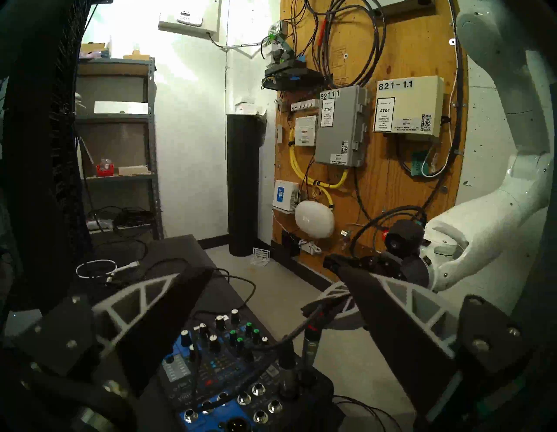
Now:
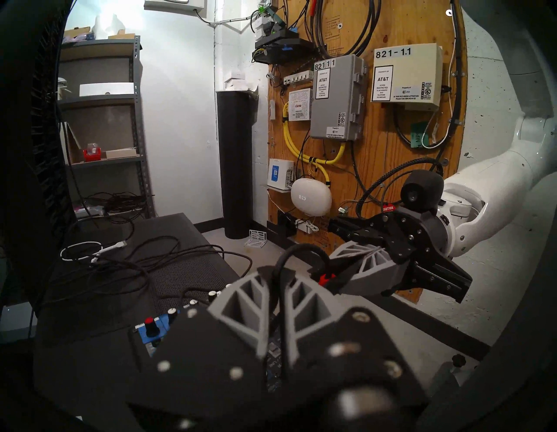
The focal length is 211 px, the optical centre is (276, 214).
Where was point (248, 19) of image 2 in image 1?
[259, 45]
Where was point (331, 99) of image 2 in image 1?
[335, 128]
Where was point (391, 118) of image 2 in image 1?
[393, 147]
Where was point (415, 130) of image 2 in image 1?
[415, 158]
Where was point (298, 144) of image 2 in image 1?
[303, 168]
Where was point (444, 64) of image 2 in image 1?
[445, 95]
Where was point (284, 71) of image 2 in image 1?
[291, 98]
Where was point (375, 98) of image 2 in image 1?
[377, 128]
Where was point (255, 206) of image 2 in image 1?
[260, 225]
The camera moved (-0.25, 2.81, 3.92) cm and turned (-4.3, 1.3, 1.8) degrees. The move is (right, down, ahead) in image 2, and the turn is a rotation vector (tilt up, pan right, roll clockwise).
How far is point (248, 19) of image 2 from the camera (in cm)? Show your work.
Same point in image 1: (259, 45)
Lens distortion: too large to triangulate
Estimated depth ≈ 147.3 cm
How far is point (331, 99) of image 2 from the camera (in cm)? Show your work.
Same point in image 1: (335, 128)
Lens distortion: small
Corrected for the turn = (335, 128) rotated by (4.3, -1.3, -1.8) degrees = (329, 108)
Shift in y = 108 − 99 = 9 px, too small to triangulate
Estimated depth ≈ 93.8 cm
